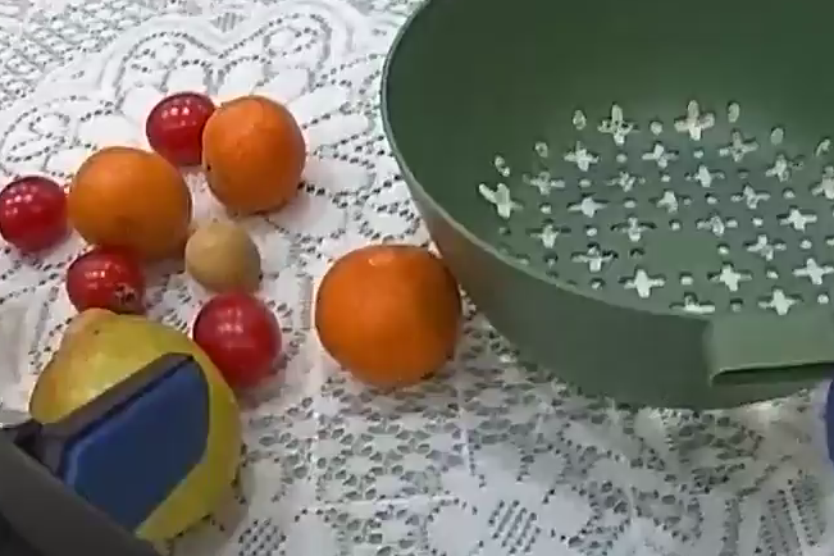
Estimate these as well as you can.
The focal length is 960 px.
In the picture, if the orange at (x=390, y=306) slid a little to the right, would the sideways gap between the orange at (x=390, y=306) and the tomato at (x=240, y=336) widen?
Yes.
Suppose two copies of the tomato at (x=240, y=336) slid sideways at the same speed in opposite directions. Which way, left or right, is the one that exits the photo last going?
Right.
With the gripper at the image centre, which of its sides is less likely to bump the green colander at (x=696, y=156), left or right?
Left.
